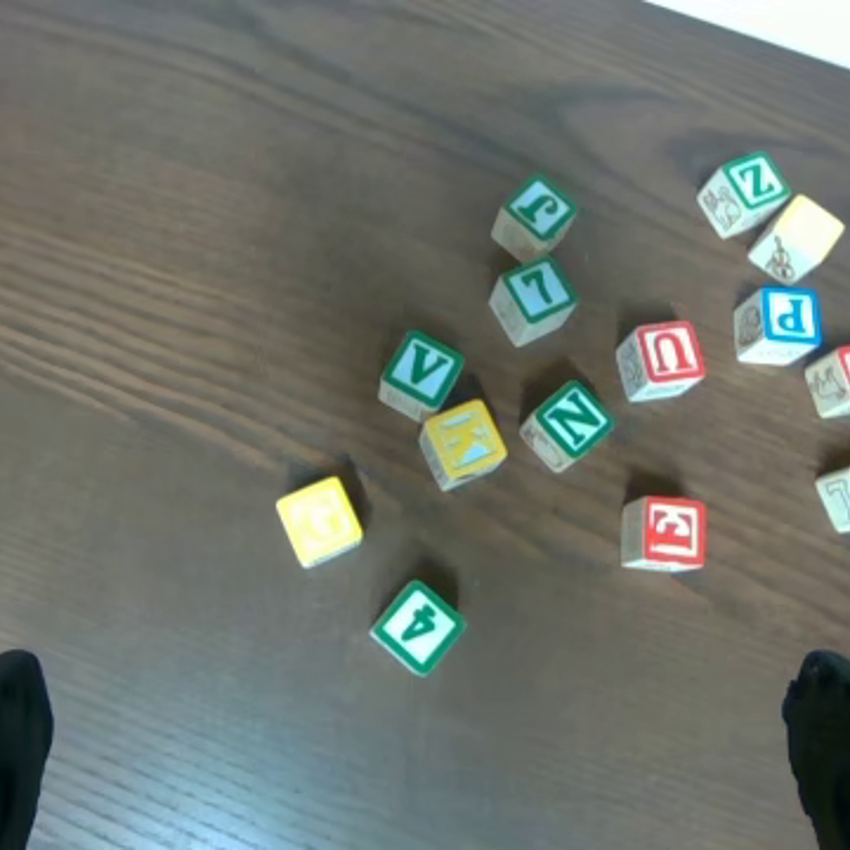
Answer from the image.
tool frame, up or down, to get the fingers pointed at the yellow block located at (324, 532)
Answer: down
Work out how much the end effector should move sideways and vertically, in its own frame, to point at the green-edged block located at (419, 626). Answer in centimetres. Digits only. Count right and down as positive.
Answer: (0.3, 15.1)
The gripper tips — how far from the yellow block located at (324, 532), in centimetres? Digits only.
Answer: 24.5
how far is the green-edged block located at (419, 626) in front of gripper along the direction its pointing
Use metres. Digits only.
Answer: 0.188
